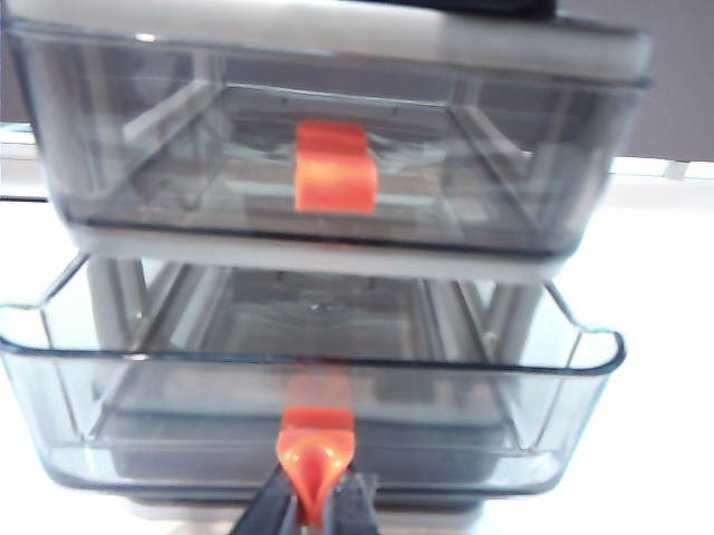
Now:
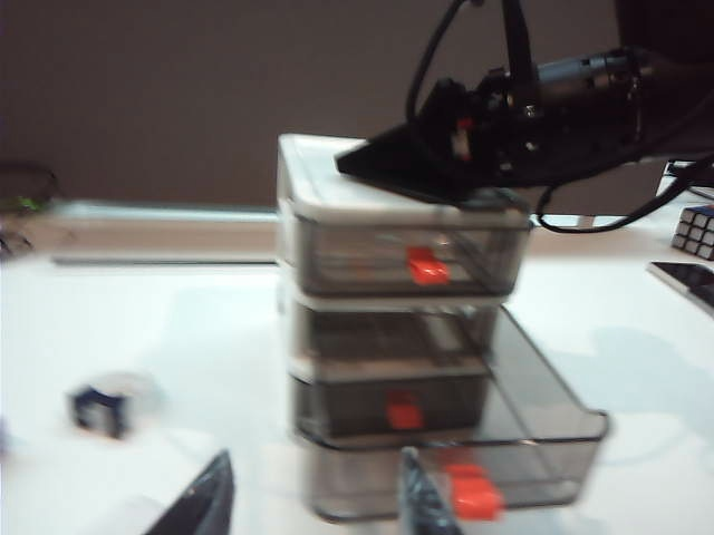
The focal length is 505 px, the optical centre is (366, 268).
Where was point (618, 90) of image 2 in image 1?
moved
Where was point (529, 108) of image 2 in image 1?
moved
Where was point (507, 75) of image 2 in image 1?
moved
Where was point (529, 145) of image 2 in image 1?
moved
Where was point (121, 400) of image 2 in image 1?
out of view
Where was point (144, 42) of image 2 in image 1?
out of view
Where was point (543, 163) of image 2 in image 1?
moved
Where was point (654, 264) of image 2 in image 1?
out of view
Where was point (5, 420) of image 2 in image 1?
out of view
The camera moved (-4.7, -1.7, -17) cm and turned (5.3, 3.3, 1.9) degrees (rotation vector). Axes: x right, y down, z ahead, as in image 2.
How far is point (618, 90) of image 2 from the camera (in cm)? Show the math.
In image 1: it moved, so can't triangulate
Estimated depth ≈ 23.4 cm
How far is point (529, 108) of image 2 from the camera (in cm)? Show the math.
In image 1: it moved, so can't triangulate
Estimated depth ≈ 24.2 cm
